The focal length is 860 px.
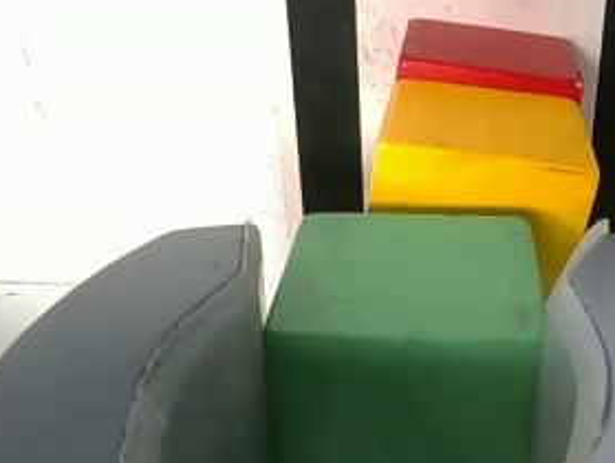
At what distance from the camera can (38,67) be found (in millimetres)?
250

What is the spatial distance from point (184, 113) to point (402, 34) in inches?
2.56

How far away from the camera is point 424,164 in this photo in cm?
15.8

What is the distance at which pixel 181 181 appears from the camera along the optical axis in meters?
0.26

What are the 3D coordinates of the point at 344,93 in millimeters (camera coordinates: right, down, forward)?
(10, -37, 240)

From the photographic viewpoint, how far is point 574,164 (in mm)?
155

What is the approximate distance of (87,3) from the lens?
24.0 cm

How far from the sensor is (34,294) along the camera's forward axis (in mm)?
288

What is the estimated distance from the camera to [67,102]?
25.4cm

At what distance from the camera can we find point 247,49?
238 millimetres

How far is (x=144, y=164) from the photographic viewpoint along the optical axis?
10.18 inches

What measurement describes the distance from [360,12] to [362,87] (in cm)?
2.0

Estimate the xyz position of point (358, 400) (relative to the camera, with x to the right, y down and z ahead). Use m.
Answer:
(0.007, 0.023, 0.118)

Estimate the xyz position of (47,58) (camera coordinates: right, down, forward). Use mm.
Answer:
(-75, -49, 249)

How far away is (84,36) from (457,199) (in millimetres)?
133
